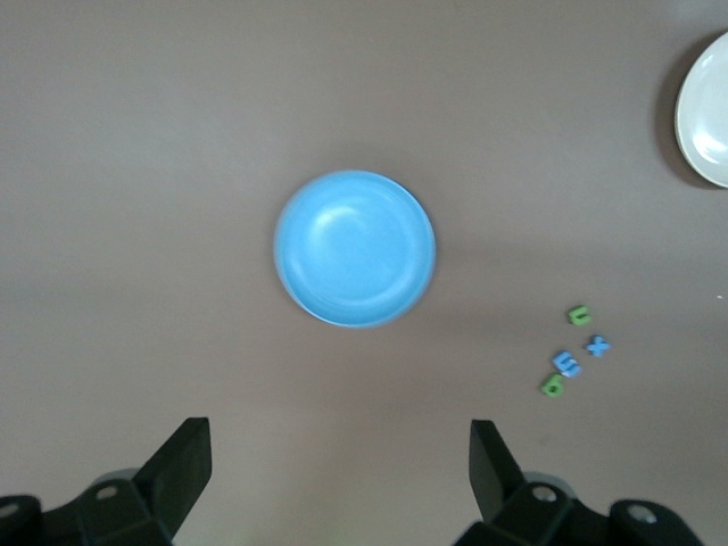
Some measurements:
Is the blue plate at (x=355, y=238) still farther away than 18 centimeters along the line the tool tip is pointing? True or false?
True
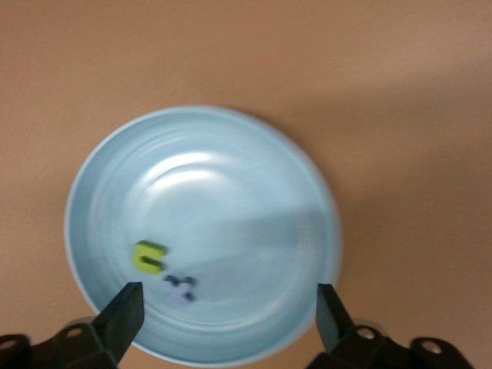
Is the blue plate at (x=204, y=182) still farther away than 14 centimeters along the line the tool tip is pointing? True or false?
False
